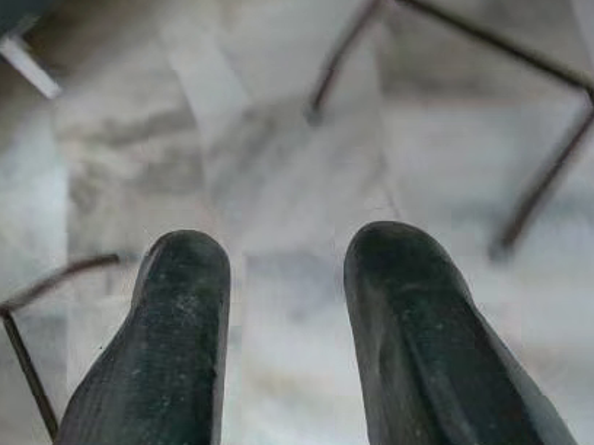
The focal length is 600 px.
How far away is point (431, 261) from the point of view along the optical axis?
0.086 m

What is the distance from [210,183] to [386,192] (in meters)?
0.323

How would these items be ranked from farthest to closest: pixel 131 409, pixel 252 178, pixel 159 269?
pixel 252 178 → pixel 159 269 → pixel 131 409

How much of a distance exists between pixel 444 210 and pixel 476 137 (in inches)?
4.97

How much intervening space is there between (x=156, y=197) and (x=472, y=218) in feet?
1.839

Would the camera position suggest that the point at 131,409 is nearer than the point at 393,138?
Yes

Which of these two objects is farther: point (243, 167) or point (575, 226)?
point (243, 167)

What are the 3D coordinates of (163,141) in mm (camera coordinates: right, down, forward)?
(-265, -160, 1143)

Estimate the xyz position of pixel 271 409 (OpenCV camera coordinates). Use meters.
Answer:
(-0.037, 0.269, 0.834)

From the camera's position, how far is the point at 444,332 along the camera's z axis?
0.068 metres

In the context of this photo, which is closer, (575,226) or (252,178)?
(575,226)

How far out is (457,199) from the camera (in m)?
0.865

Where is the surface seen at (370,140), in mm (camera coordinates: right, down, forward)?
(117, -133, 959)

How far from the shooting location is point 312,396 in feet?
2.703

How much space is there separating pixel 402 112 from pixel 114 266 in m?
0.562

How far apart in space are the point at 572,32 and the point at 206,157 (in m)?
0.627

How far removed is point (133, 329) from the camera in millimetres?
68

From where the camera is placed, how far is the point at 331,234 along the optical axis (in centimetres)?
90.5

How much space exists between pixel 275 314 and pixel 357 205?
20.9 cm

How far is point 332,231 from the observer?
2.973 feet

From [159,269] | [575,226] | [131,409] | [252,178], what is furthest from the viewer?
[252,178]

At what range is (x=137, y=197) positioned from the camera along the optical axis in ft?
3.595

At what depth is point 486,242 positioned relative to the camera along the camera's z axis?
83.3 centimetres
